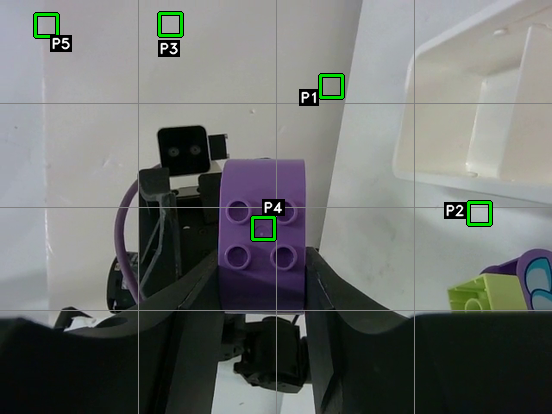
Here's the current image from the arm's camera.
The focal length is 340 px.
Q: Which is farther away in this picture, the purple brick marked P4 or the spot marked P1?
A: the spot marked P1
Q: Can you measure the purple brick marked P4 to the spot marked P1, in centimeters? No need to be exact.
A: Looks like 62 cm.
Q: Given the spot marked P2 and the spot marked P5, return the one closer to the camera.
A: The spot marked P2 sits closer.
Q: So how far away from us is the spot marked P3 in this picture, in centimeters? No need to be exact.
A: Depth: 61 cm.
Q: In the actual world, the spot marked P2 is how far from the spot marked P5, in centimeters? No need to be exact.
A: ~73 cm
